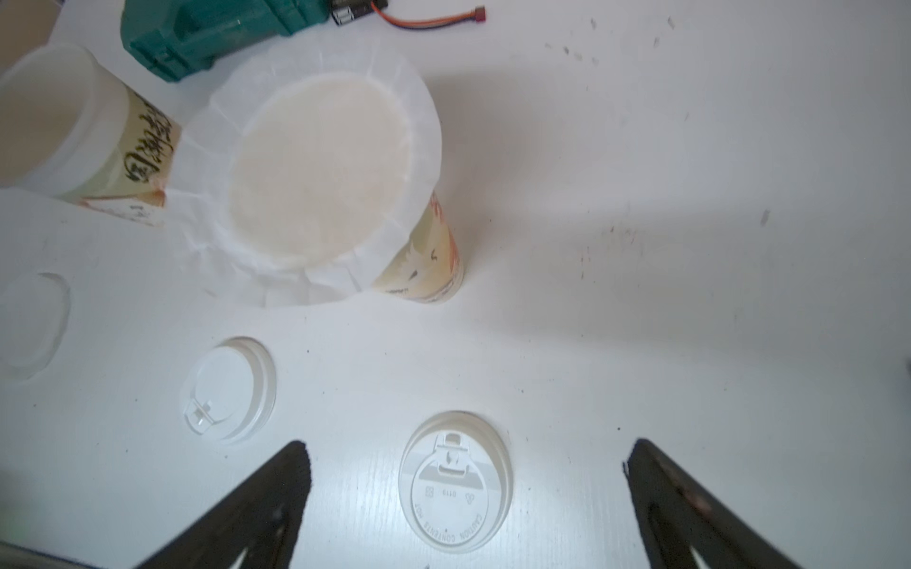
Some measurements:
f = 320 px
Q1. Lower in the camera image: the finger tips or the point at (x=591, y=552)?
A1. the point at (x=591, y=552)

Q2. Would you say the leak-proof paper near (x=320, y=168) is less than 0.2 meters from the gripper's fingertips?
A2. yes

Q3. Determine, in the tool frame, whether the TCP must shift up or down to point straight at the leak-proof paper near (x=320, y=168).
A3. up

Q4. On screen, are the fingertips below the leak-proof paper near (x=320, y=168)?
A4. yes

